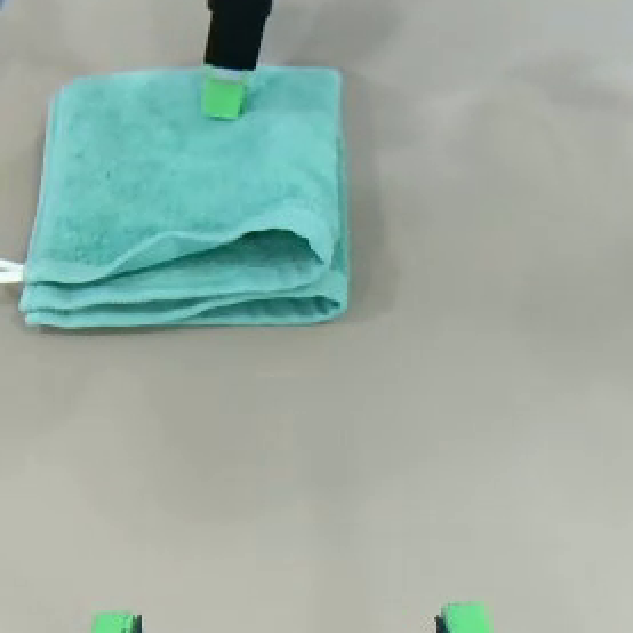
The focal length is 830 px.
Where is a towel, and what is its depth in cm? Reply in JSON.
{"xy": [183, 218], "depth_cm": 43.2}
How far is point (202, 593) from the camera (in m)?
0.371
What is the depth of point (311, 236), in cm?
40.7
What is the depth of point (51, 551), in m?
0.378
